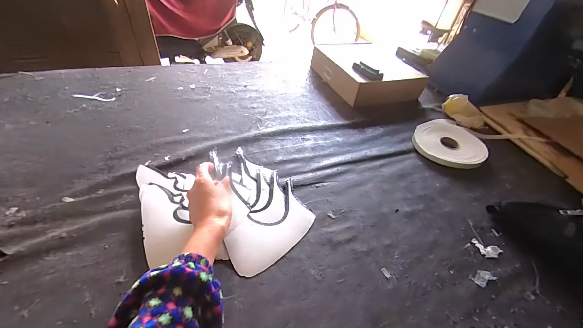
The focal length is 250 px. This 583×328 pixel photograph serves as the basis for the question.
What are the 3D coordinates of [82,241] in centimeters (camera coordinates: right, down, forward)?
(-32.1, 11.8, 39.2)

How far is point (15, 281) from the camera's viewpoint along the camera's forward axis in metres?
0.342

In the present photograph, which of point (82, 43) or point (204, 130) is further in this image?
point (82, 43)

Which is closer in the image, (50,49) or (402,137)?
(402,137)

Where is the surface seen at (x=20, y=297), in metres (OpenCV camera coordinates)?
(-0.351, 0.173, 0.330)

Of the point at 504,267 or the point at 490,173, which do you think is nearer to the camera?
the point at 504,267

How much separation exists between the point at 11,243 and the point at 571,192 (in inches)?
40.41

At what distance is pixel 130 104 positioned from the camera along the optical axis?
0.673 m

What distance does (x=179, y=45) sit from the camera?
7.570 feet

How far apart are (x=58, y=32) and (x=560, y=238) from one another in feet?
7.421

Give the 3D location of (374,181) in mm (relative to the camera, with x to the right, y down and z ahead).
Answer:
(183, 38, 561)

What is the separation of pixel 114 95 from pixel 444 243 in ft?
2.841

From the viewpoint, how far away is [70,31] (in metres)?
1.478

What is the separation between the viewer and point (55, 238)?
0.388 metres

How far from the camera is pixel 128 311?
230 mm

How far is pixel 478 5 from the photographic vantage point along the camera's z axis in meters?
0.898

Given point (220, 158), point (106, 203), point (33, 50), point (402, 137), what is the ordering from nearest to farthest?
point (106, 203) → point (220, 158) → point (402, 137) → point (33, 50)

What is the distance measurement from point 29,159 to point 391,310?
70.3cm

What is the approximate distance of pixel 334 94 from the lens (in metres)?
0.877

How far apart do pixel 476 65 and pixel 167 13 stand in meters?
2.152

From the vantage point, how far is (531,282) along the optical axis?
1.355 ft

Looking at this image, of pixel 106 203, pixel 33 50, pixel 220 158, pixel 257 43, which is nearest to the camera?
pixel 106 203

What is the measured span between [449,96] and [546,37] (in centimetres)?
41.0
